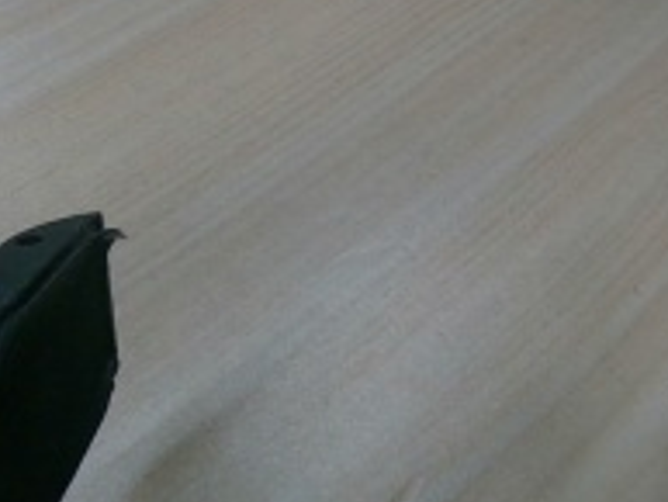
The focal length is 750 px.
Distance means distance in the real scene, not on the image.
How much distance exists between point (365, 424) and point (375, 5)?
10.0cm

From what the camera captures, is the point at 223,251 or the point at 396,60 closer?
the point at 223,251

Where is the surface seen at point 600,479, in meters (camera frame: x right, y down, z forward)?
(0.041, 0.035, 0.116)

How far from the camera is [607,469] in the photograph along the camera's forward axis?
0.117 metres

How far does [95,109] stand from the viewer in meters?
0.156

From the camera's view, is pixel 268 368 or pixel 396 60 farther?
pixel 396 60

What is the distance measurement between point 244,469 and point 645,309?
0.240 feet

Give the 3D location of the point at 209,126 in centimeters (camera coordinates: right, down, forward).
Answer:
(-2.6, -2.6, 15.4)

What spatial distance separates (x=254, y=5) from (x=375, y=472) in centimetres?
11.1

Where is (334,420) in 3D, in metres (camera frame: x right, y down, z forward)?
(0.000, 0.027, 0.121)

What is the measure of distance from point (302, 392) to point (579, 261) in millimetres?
55

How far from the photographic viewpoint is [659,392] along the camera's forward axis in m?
0.123

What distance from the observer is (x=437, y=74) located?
6.35 inches

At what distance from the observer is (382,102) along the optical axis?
0.157m

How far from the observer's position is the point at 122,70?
0.533ft

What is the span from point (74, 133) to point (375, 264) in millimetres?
68

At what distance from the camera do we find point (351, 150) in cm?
15.0

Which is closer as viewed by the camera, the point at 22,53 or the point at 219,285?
the point at 219,285

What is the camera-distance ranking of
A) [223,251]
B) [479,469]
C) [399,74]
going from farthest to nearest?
[399,74] → [223,251] → [479,469]

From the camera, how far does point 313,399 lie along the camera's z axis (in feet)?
0.404

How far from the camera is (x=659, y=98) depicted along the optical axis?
0.516ft

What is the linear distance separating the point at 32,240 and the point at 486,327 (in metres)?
0.076

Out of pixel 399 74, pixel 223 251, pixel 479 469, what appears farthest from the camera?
pixel 399 74
